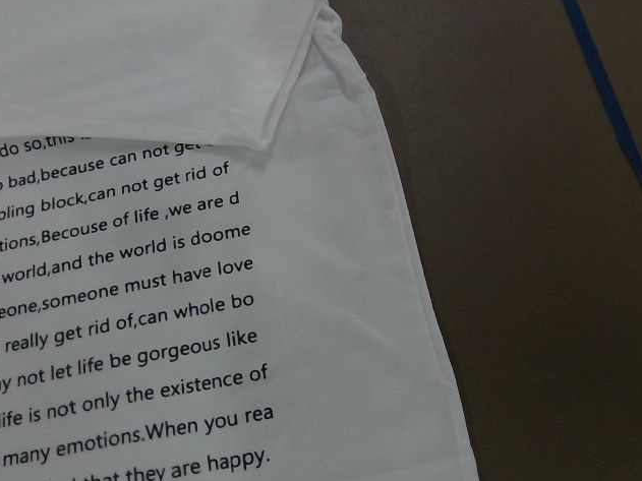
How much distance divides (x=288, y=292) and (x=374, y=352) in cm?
6.3

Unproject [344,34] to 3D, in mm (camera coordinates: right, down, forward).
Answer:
(17, -148, 336)

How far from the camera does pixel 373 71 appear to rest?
0.325 metres

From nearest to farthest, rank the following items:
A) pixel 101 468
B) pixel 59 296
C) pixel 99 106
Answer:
1. pixel 101 468
2. pixel 59 296
3. pixel 99 106

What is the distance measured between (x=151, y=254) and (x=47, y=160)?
0.352 ft

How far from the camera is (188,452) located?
273 millimetres

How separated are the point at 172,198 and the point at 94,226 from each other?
5.6 cm

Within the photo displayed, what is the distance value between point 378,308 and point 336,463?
0.090 metres

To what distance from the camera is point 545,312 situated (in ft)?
0.904

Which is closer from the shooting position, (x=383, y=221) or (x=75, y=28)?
(x=383, y=221)

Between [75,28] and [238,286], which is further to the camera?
[75,28]

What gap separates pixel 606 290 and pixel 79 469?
0.327 metres

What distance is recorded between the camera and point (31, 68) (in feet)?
1.137

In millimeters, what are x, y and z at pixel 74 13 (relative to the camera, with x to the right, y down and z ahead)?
(-187, -173, 356)

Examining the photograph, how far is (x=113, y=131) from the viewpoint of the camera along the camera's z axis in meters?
0.326

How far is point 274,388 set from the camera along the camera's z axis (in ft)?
0.911

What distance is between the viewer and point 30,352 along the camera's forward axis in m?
0.296

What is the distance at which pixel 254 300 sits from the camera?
29.1 cm

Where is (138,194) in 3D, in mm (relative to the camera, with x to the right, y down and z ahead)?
(-122, -31, 316)

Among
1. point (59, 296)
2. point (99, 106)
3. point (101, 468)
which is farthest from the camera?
point (99, 106)

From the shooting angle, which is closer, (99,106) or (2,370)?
(2,370)

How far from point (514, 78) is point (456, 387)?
20.4 centimetres

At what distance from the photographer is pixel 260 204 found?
305 mm
